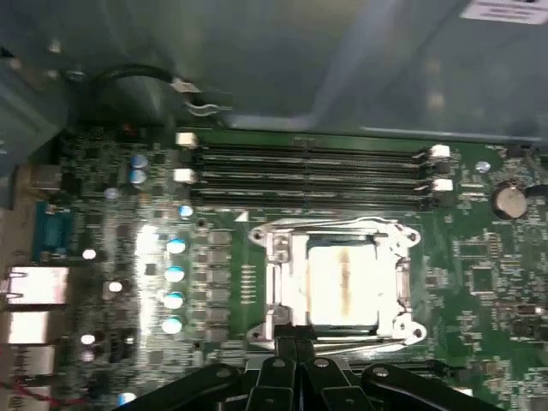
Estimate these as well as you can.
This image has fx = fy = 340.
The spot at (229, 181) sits 7.8 inches from the camera.
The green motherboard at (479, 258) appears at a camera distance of 8.4 inches.
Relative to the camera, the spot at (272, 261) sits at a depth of 7.6 inches.
